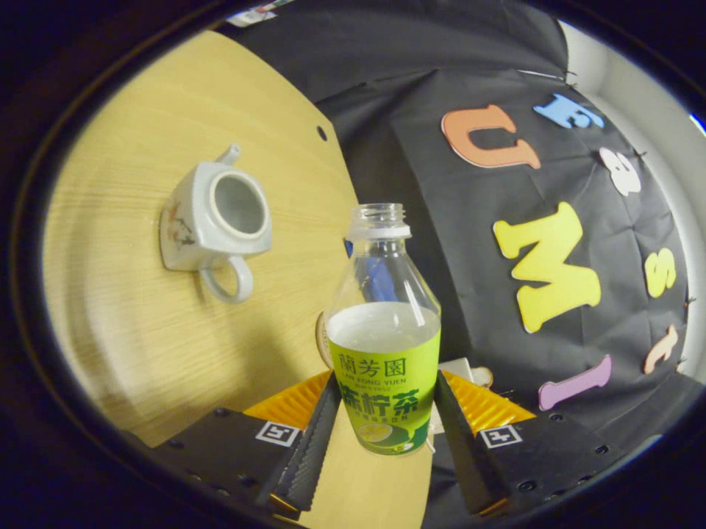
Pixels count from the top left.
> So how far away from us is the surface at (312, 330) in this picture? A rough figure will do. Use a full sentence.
The camera's distance to the surface at (312, 330) comes out to 29 cm.
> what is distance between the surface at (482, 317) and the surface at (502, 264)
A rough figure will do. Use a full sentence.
As the crow flies, the surface at (482, 317) to the surface at (502, 264) is 17 cm.
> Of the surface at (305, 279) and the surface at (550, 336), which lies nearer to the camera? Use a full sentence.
Checking the surface at (305, 279) against the surface at (550, 336), the one with less depth is the surface at (305, 279).
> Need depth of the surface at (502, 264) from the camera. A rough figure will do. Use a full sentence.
The camera sees the surface at (502, 264) at a depth of 55 cm.
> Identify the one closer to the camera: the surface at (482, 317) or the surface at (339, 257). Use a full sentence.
Of the surface at (482, 317) and the surface at (339, 257), the one in front from the camera's view is the surface at (339, 257).
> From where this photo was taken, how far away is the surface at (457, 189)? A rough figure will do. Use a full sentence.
The estimated depth of the surface at (457, 189) from the camera is 61 cm.
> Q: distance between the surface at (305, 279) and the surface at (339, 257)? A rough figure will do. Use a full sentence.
Measured point to point, the surface at (305, 279) and the surface at (339, 257) are 14 cm apart.
